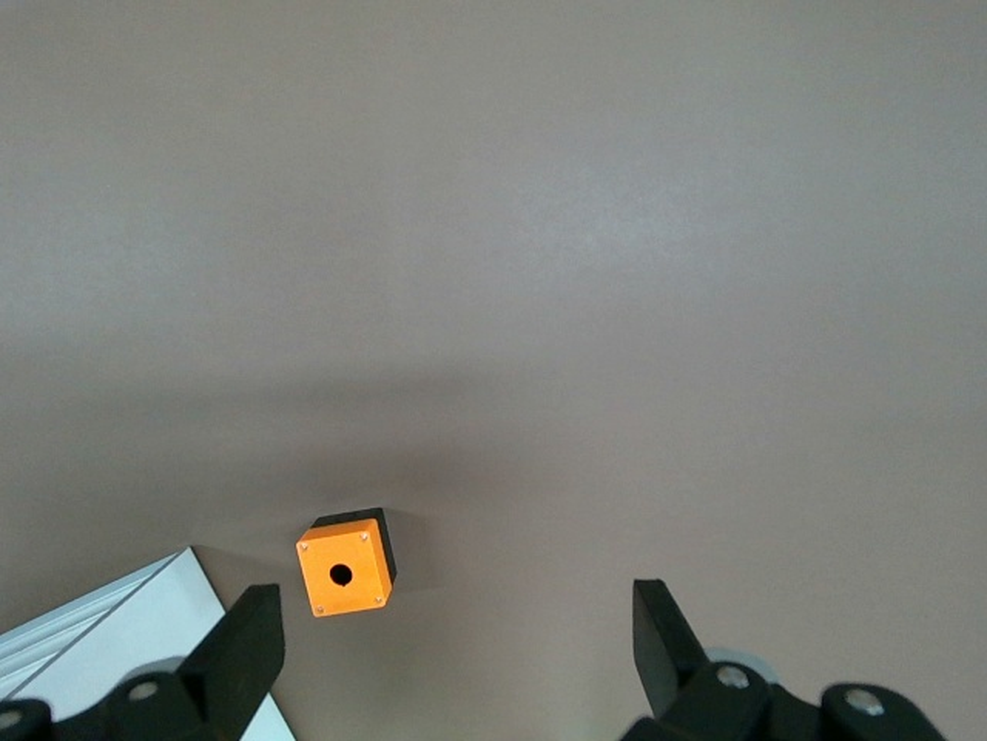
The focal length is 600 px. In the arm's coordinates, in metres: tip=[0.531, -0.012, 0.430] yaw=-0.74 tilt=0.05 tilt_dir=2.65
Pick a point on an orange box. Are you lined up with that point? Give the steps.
Orange box: at (344, 551)
Going straight down, the gripper lands at: (504, 376)
Gap right in the image ≈ -0.149 m
Gap up in the image ≈ -0.157 m
Image right, in the arm's axes = (cos(yaw), sin(yaw)) = (cos(-0.74), sin(-0.74)) = (0.738, -0.674)
Image up, in the arm's axes = (-sin(yaw), cos(yaw)) = (0.674, 0.738)
Move = gap right * image right + gap up * image up = -0.149 * (0.738, -0.674) + (-0.157) * (0.674, 0.738) = (-0.216, -0.015) m
Target = tip + move = (0.531, -0.012) + (-0.216, -0.015) = (0.315, -0.027) m
Length of the move = sqrt((-0.216)^2 + (-0.015)^2) = 0.217 m
Lined up (within 0.02 m)? 0.217 >= 0.02, so no
